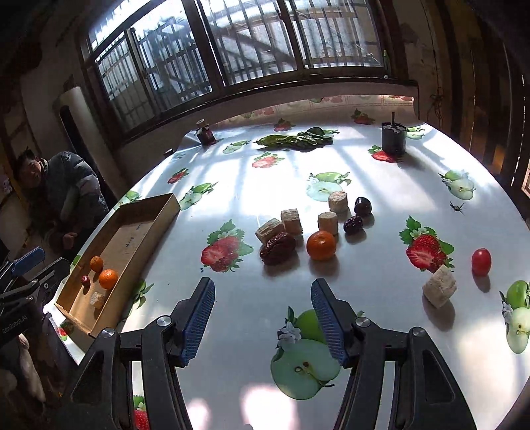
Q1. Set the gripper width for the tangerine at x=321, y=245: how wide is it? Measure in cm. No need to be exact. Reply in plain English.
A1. I'd say 3 centimetres.

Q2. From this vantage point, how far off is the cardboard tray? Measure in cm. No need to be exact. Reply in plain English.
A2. I'd say 36 centimetres.

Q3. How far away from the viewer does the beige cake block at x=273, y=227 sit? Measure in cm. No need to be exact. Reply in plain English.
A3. The depth is 24 centimetres.

